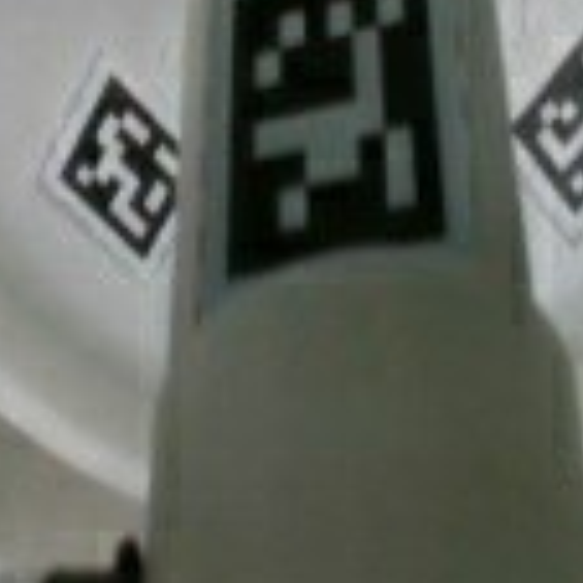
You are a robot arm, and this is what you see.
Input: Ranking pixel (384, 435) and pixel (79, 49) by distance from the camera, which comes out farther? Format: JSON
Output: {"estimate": "pixel (79, 49)"}
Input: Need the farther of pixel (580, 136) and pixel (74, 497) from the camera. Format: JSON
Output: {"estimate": "pixel (74, 497)"}
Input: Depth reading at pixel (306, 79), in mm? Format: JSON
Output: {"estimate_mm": 75}
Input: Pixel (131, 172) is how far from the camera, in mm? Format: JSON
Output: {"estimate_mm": 158}
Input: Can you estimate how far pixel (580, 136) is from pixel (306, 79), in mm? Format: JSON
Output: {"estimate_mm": 95}
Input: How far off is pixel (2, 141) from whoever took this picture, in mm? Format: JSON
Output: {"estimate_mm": 155}
